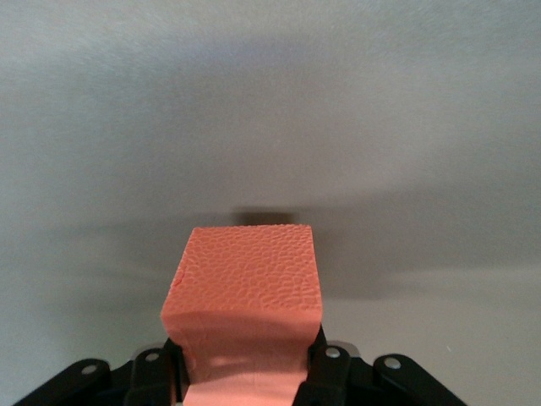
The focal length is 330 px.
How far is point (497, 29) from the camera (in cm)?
13.2
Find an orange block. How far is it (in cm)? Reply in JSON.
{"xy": [243, 309], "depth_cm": 12.5}
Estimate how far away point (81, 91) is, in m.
0.164
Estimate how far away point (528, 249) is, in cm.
17.5
